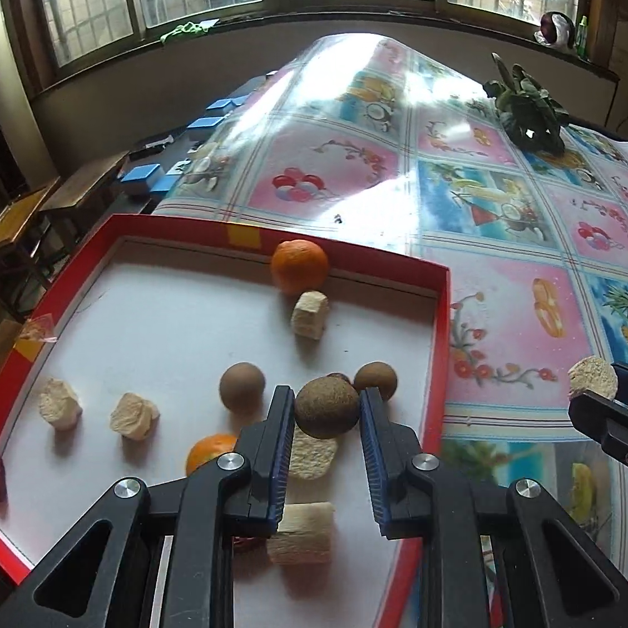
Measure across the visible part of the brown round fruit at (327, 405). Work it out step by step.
Real size: about 2.1 cm
Edge pixels: (327, 376), (327, 438)
Size in the image = 438 - 376 = 62 px
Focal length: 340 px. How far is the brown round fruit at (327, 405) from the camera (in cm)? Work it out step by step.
Depth = focal length * real size / size in the image = 340 * 2.1 / 62 = 11.5 cm
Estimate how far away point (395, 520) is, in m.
0.07
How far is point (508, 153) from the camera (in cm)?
35.4
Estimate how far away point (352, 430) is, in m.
0.17
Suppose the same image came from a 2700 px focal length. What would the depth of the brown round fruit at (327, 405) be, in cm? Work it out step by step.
Depth = focal length * real size / size in the image = 2700 * 2.1 / 62 = 91.5 cm
